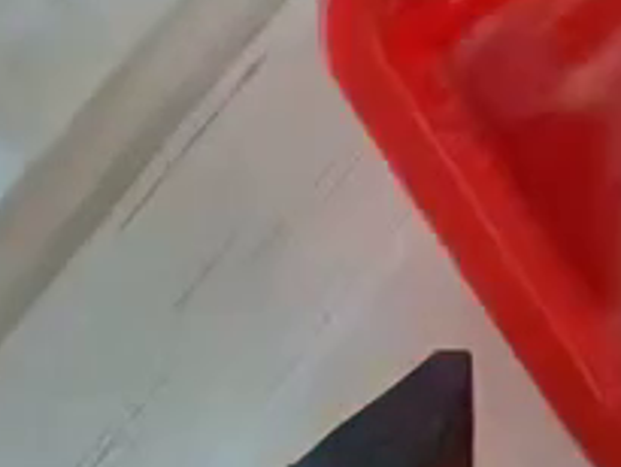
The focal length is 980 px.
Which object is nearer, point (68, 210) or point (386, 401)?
point (386, 401)

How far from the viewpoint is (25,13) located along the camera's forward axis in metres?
0.129

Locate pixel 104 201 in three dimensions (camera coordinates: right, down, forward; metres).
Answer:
(-0.025, -0.004, 0.133)

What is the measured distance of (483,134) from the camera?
0.441ft

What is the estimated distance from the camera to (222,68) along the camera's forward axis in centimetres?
13.4

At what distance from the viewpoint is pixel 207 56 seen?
0.134 metres

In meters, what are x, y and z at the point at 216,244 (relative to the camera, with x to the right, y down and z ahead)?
(-0.012, 0.001, 0.136)

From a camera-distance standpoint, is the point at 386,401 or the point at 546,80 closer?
the point at 386,401

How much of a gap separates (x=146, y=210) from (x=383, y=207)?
1.24 inches

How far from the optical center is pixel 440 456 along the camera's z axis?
0.080 meters

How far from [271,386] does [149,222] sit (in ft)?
0.091

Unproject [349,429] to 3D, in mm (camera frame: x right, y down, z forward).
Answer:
(4, 17, 85)

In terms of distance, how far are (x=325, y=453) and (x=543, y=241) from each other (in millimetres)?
67

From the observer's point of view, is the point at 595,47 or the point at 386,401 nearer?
the point at 386,401

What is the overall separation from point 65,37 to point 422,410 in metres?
0.071

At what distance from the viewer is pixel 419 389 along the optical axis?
93 mm

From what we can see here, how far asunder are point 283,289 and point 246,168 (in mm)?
17

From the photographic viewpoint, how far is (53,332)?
0.133 metres

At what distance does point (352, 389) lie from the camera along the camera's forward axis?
5.58 inches

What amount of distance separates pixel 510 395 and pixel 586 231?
0.028 metres

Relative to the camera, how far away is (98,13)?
130 millimetres
